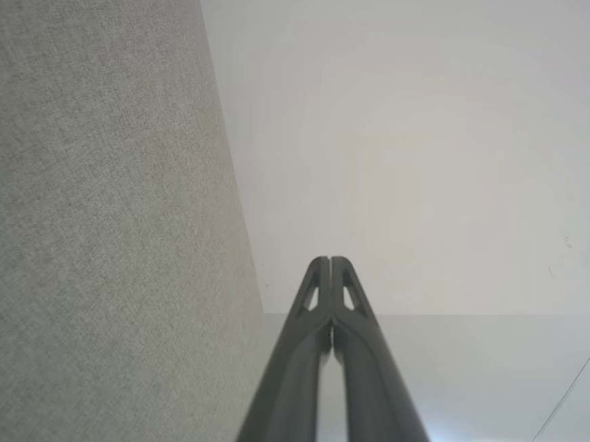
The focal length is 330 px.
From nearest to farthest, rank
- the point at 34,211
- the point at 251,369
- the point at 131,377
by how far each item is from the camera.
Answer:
the point at 34,211
the point at 131,377
the point at 251,369

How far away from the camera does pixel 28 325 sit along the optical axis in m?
0.148

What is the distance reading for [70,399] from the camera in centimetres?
16.9

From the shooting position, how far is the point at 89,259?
0.585 ft

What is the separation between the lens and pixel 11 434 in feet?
0.470

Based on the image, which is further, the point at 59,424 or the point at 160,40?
the point at 160,40

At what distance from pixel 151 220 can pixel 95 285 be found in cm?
5.8

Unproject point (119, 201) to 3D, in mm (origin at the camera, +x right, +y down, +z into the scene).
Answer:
(-101, -12, 200)

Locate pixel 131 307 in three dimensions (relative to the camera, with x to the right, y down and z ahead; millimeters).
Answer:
(-97, 52, 208)

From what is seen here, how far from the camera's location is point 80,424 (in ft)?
0.572

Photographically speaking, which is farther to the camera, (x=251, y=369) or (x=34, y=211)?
(x=251, y=369)

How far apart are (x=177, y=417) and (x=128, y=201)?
0.168 m

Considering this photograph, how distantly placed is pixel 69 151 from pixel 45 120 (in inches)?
0.66

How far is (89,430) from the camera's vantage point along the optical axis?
0.181 metres

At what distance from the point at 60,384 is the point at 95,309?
0.036m

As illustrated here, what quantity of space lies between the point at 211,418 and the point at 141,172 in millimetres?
233

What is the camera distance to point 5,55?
0.136 meters

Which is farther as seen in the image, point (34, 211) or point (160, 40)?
point (160, 40)

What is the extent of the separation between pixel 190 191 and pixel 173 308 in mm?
93

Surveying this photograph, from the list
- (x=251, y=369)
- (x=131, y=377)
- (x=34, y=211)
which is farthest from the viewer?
(x=251, y=369)

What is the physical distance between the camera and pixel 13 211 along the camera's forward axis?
5.56 inches

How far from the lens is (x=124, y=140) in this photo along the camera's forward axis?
20.4 centimetres

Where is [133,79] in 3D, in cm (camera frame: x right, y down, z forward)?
(-10.2, -9.0, 21.4)
